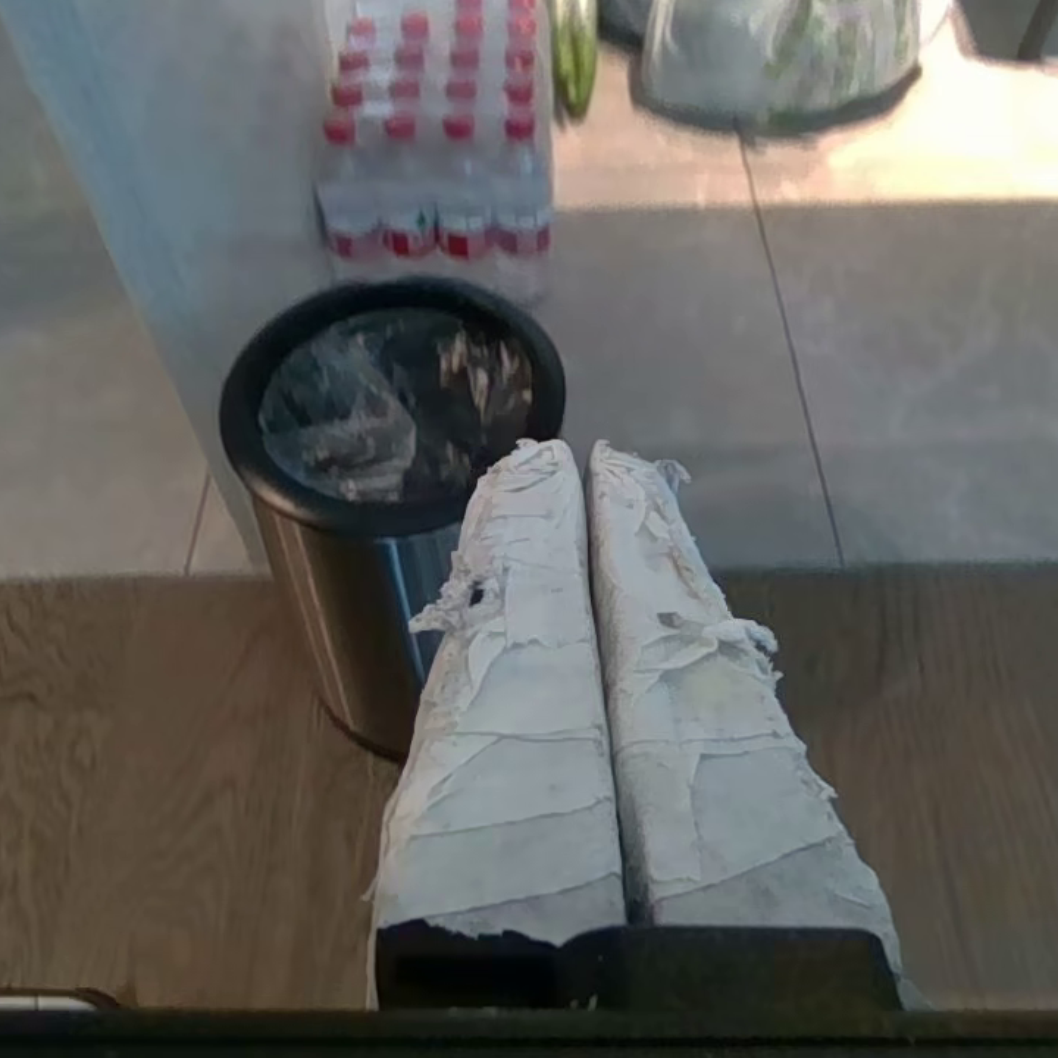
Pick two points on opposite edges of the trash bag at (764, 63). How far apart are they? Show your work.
Actual span ≈ 35.5 cm
Opposite edges: (644, 63), (916, 63)
Span in the image = 916 − 644 = 272 px
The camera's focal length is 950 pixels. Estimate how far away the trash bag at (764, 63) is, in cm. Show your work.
Distance = focal length × actual span ÷ span in the image = 950 × 35.5 ÷ 272 = 124.0 cm
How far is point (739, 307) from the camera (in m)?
1.09
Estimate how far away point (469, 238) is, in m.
1.04
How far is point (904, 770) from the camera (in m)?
0.77
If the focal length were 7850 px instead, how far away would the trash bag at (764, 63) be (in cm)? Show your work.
Distance = focal length × actual span ÷ span in the image = 7850 × 35.5 ÷ 272 = 1024.5 cm
